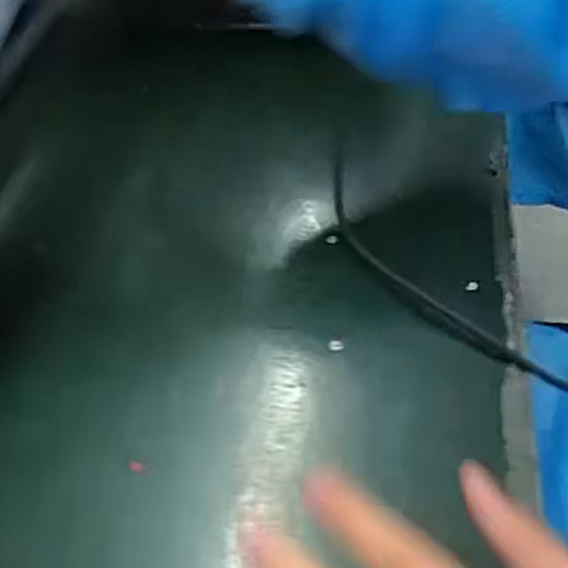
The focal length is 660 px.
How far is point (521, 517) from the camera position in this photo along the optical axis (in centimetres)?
25.4

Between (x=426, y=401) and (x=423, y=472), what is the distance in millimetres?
39

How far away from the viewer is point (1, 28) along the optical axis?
0.297m

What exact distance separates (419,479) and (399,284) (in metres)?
0.112

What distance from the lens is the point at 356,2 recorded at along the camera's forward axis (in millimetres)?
336

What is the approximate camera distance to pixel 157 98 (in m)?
0.538

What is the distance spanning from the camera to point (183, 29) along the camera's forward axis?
52.2 cm

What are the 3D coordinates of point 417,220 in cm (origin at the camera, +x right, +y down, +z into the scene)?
(8.6, -4.6, 48.0)

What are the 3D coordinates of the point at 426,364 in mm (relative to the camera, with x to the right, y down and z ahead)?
(73, 42, 392)

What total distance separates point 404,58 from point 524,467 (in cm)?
21.5

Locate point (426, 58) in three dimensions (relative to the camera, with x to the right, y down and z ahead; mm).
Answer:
(74, -124, 374)

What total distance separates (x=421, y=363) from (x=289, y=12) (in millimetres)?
202

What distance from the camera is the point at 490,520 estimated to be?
257mm

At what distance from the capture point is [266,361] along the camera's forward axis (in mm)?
387

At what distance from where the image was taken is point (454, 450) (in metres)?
0.356

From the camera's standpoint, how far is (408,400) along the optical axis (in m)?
0.374
